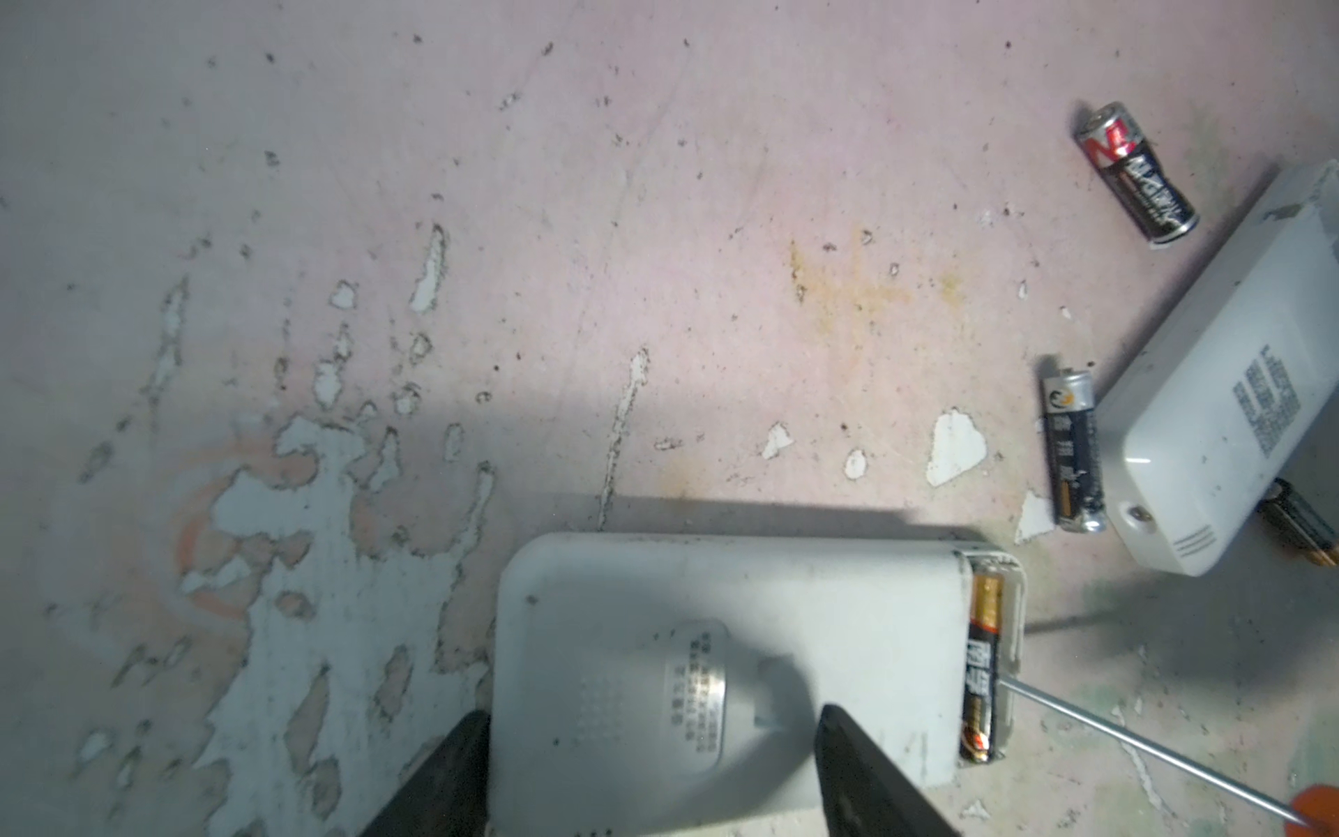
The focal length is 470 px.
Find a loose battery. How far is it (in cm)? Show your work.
Pixel: (1072, 452)
Edges: (1064, 372), (1081, 532)
Apparent size = sqrt((1081 - 1064)**2 + (532 - 372)**2) = 161 px
Real size ~ 4.2 cm
Distance = focal length * real size / apparent size = 470 * 4.2 / 161 = 12.3 cm
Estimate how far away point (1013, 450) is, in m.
0.134
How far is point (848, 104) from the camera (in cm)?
11.6
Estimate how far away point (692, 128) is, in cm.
10.6
